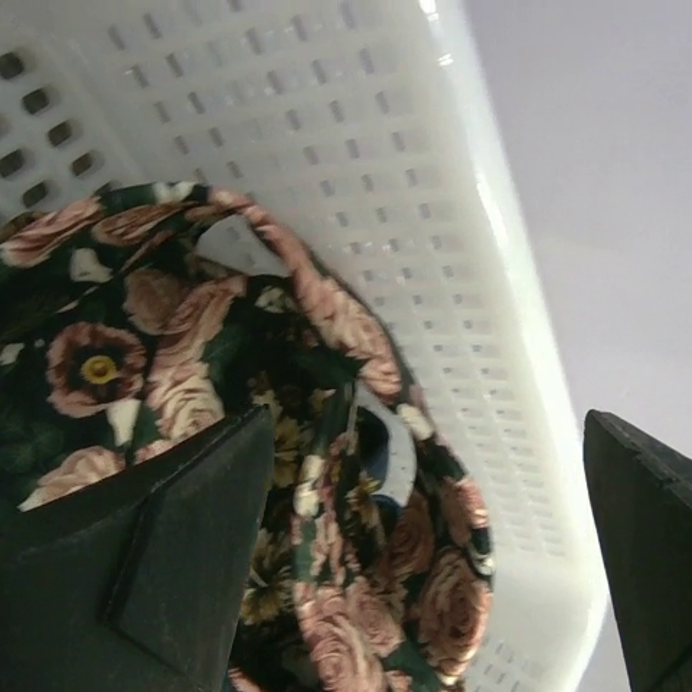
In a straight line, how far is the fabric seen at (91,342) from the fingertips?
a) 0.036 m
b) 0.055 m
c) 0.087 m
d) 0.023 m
c) 0.087 m
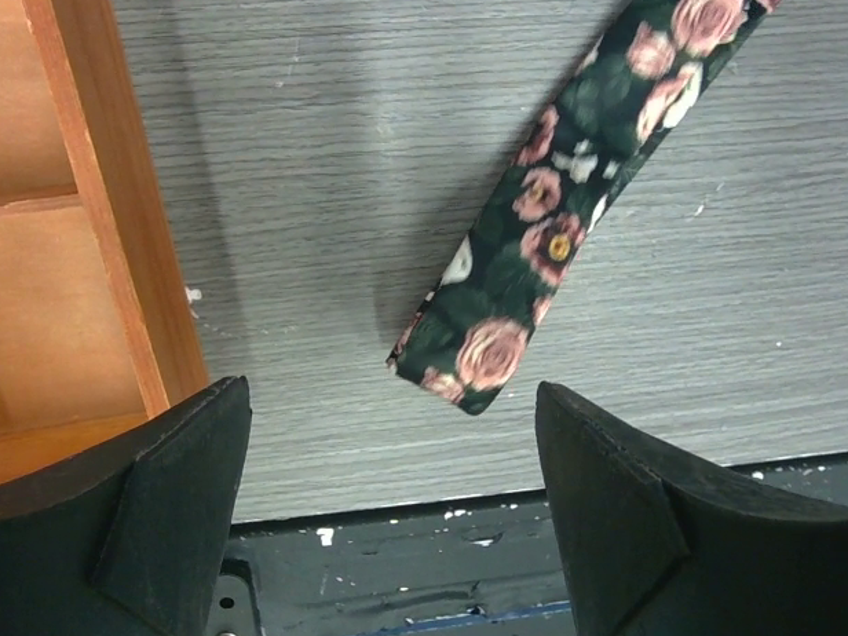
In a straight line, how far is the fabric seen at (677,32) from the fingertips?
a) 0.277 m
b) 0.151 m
b) 0.151 m
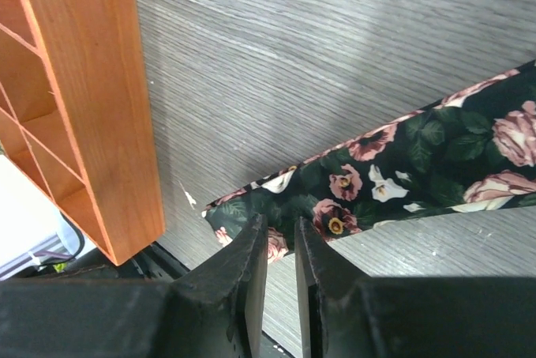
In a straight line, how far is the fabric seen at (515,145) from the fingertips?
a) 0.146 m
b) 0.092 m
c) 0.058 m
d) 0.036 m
b) 0.092 m
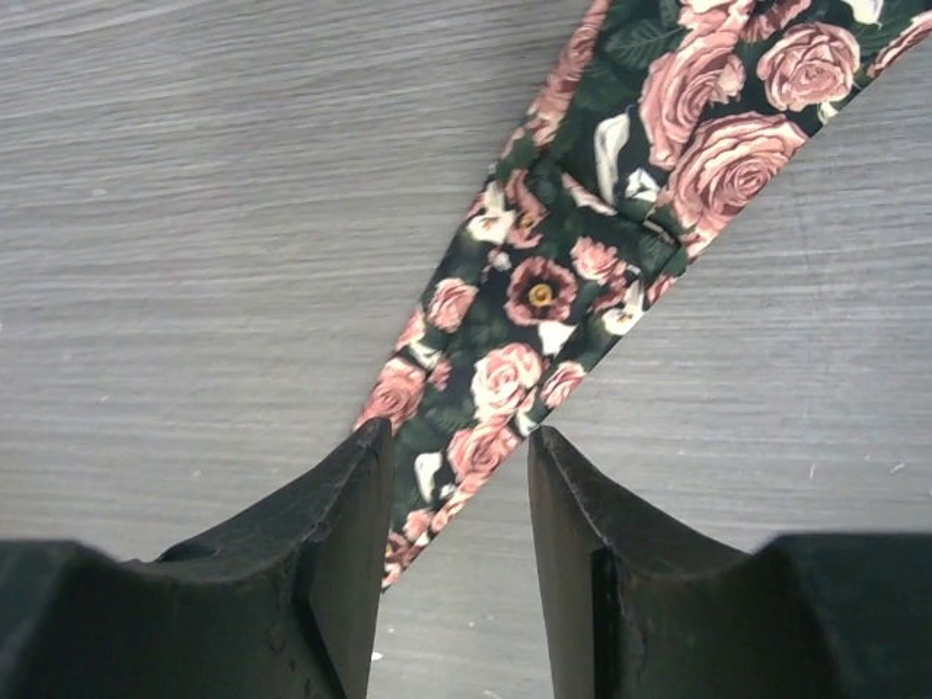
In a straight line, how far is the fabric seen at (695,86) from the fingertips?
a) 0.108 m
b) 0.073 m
a) 0.108 m
